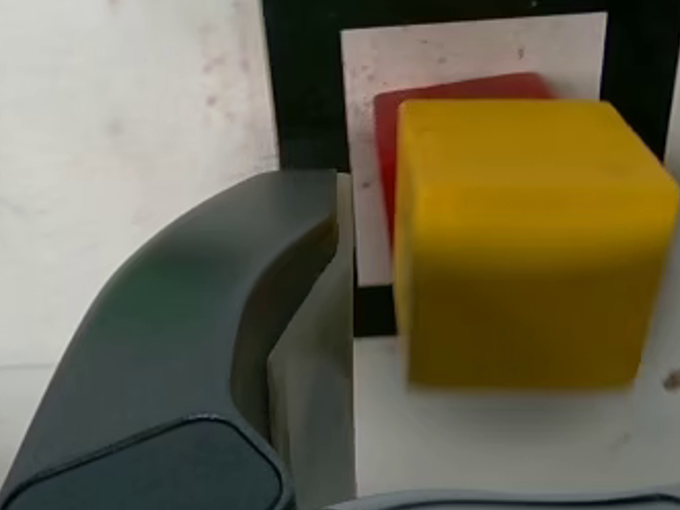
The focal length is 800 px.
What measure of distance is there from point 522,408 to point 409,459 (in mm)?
39

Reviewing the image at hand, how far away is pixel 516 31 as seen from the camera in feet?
0.606

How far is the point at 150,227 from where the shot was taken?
0.690 feet

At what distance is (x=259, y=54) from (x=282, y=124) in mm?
18

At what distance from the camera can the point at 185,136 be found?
197mm

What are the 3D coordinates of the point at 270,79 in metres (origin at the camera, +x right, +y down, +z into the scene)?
(-0.017, -0.041, 0.190)

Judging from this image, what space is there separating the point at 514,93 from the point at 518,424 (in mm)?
105

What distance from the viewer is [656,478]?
0.837 feet

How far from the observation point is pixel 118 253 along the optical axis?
214 millimetres

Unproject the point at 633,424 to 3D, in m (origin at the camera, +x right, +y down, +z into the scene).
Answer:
(0.090, 0.052, 0.244)

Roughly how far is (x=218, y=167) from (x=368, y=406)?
87 mm

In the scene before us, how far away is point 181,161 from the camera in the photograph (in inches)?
7.91

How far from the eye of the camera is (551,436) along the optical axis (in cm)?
24.7

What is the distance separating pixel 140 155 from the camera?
0.200m

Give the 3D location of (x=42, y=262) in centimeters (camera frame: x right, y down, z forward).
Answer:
(-8.1, 0.2, 21.6)

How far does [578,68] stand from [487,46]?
22 millimetres

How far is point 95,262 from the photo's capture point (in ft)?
0.708
